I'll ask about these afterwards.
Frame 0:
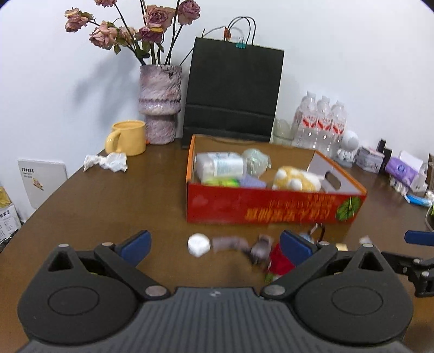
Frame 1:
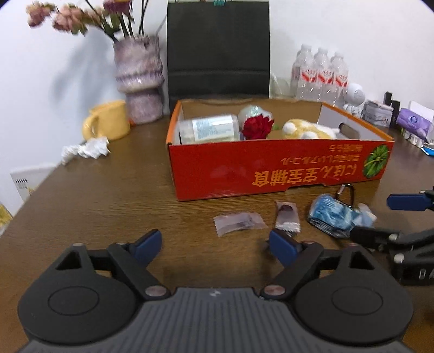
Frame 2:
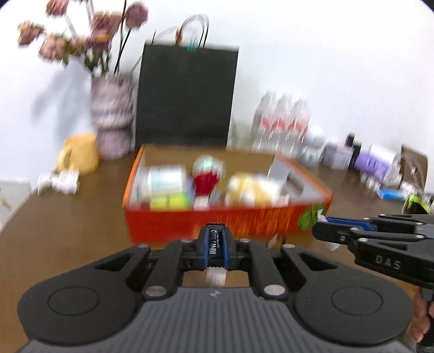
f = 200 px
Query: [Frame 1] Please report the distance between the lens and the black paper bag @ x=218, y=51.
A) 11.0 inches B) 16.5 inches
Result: B) 16.5 inches
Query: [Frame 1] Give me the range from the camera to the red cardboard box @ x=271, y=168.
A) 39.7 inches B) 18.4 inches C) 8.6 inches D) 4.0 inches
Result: C) 8.6 inches
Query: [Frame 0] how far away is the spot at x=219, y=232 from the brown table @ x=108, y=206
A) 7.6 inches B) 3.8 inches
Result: A) 7.6 inches
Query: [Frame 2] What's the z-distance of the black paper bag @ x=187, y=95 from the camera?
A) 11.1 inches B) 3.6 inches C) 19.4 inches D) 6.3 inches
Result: C) 19.4 inches
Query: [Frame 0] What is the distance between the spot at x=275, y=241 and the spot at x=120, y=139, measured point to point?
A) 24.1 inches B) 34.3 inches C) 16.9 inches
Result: C) 16.9 inches
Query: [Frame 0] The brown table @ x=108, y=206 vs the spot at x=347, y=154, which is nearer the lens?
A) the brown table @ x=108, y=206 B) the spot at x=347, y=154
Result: A) the brown table @ x=108, y=206
